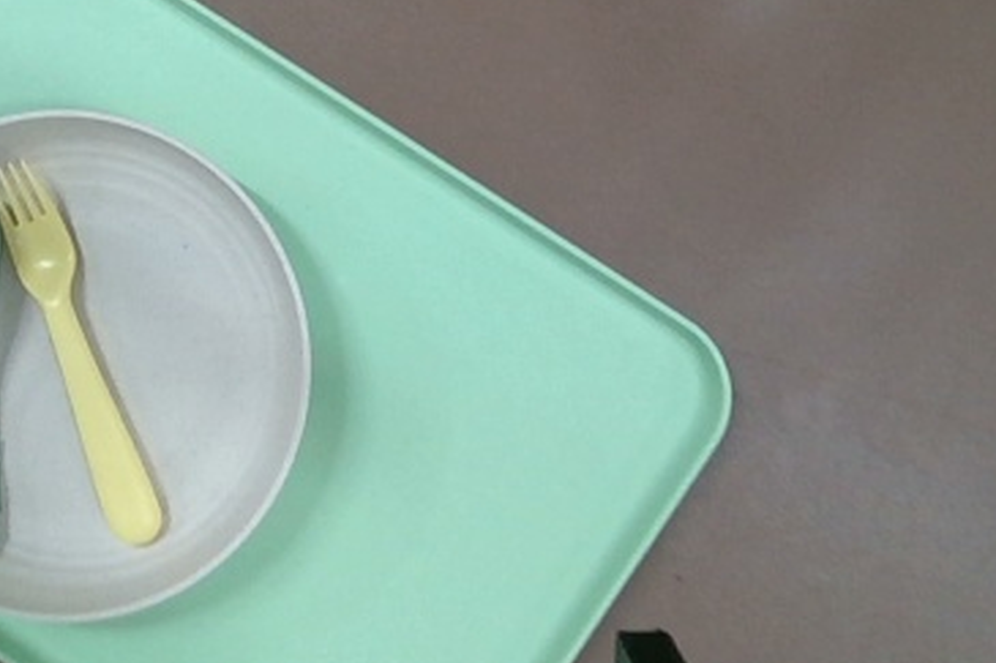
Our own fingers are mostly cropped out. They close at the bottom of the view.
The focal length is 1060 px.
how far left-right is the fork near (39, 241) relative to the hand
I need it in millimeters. From here, 122 mm to the left.
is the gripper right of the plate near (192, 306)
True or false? True
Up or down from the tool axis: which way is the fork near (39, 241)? Shift up.
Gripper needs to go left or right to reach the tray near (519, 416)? Right for the tray near (519, 416).
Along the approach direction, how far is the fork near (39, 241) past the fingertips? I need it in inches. 10.5 in from the fingertips.
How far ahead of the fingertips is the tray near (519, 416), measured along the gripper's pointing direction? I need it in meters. Around 0.258 m forward.
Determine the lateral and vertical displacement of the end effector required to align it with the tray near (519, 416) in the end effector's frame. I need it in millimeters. Move the gripper 70 mm to the right and 28 mm down.
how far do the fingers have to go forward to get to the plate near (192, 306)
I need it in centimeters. 26.9 cm from the fingertips.
